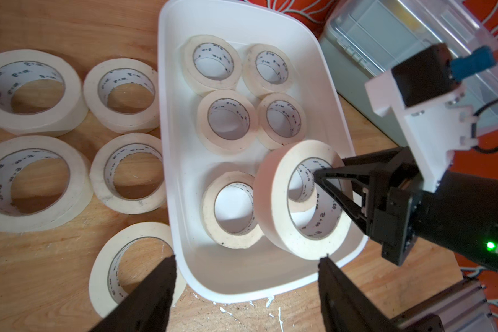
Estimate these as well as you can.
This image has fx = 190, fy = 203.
In the frame, the tape roll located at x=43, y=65 relative to the art tape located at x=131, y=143 is on the left.
The vertical direction in the picture that takes the tape roll to the art tape is down.
